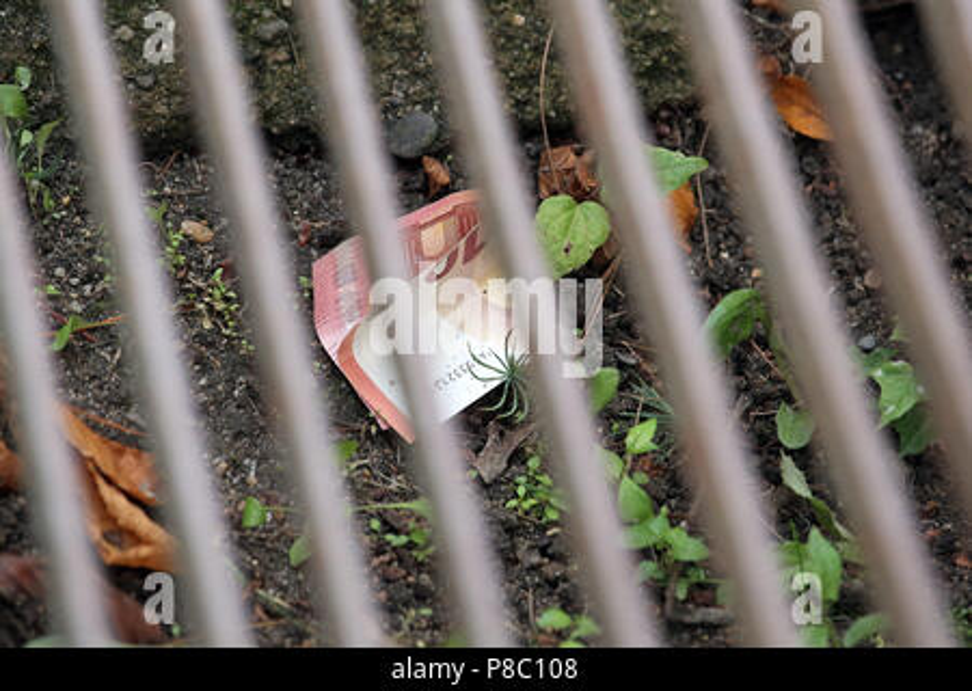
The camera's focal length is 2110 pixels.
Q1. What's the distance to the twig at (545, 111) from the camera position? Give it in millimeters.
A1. ~768mm

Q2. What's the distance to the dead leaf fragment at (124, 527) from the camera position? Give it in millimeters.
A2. ~636mm

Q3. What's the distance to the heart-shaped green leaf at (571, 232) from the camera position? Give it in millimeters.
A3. ~721mm

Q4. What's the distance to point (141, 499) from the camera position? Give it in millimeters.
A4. ~646mm

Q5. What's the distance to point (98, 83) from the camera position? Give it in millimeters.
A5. ~654mm

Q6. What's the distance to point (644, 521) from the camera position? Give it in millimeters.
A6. ~671mm

